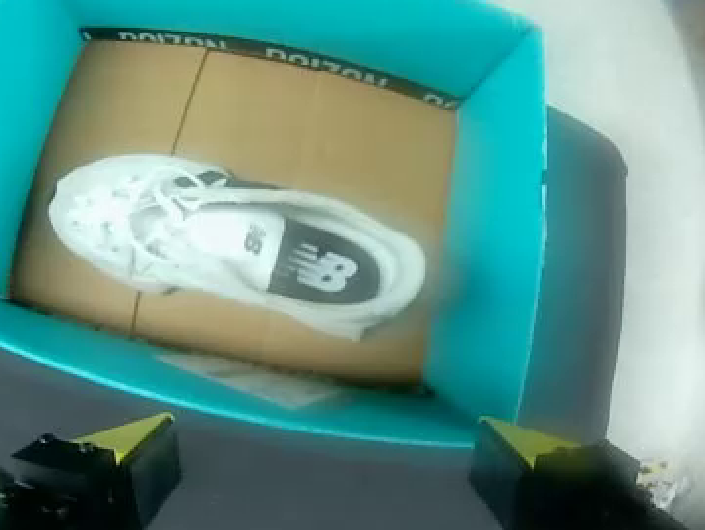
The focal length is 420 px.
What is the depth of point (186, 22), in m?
0.306
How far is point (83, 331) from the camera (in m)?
0.284
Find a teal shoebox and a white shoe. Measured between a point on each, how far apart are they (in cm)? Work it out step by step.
Teal shoebox: pixel (351, 12), depth ≈ 27.2 cm
White shoe: pixel (162, 223), depth ≈ 25.6 cm
Gap in the image plane ≈ 20.7 cm
Depth gap = 27.2 - 25.6 = 1.6 cm
Straight-line distance = √(gap in the image plane² + depth gap²) = √(20.7² + 1.6²) = 20.8 cm
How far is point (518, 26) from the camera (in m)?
0.240
